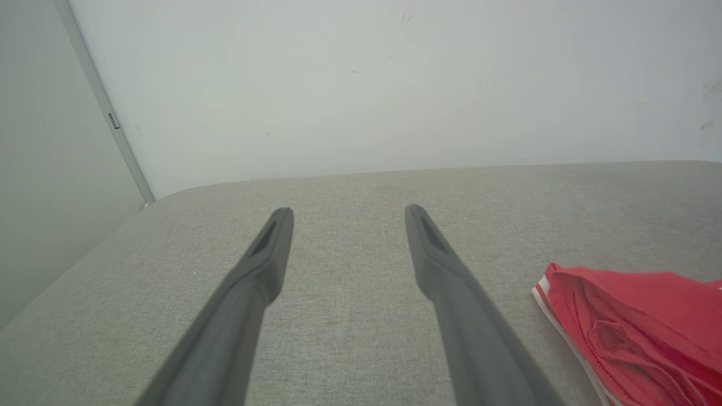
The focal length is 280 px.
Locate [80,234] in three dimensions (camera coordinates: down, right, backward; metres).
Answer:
(0.065, -0.581, -0.568)

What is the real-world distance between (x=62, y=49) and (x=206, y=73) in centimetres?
27.4

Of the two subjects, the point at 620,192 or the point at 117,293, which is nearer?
the point at 117,293

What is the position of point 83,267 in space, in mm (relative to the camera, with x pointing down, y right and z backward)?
(81, -349, -346)

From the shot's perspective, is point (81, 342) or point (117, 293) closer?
point (81, 342)

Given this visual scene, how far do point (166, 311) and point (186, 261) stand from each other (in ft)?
0.234

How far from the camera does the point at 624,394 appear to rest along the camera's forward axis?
0.151m

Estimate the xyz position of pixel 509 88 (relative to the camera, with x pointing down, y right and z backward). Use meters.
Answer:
(-0.250, 0.324, -0.594)

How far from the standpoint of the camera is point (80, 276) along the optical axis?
0.329 m

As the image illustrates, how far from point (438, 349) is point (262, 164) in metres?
0.616

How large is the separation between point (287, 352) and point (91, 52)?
2.550ft

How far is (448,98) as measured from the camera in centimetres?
61.0

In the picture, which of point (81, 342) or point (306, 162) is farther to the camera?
point (306, 162)

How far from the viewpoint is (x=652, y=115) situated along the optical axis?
61.4cm

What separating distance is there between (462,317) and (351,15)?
618mm

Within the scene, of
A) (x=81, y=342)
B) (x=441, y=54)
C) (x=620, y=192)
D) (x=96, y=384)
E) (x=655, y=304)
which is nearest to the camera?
(x=655, y=304)

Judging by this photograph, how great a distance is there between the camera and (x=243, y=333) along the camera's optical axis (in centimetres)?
6.8

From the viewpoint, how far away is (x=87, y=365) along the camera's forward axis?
0.220m

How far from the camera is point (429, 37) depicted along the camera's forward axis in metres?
0.552

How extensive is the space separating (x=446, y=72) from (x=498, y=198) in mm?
338

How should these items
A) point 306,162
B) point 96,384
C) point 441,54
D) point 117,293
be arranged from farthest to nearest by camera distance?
point 306,162 → point 441,54 → point 117,293 → point 96,384

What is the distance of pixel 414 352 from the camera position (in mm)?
214

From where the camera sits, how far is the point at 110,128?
637mm
